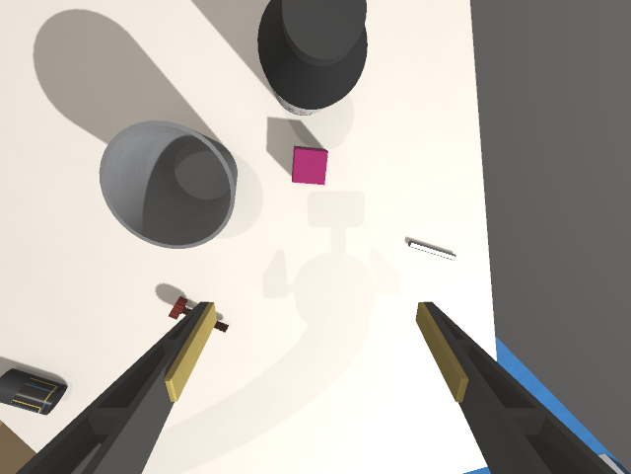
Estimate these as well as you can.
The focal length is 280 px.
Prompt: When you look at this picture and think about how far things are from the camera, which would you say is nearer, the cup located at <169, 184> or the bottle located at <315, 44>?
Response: bottle

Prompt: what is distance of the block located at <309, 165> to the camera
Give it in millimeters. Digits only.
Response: 256

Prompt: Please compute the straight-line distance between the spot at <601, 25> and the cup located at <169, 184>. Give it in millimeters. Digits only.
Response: 474

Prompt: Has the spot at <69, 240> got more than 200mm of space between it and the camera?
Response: Yes.

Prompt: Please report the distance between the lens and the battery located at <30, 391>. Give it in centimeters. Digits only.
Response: 32.6

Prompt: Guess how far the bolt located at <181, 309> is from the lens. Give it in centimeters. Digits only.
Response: 30.9

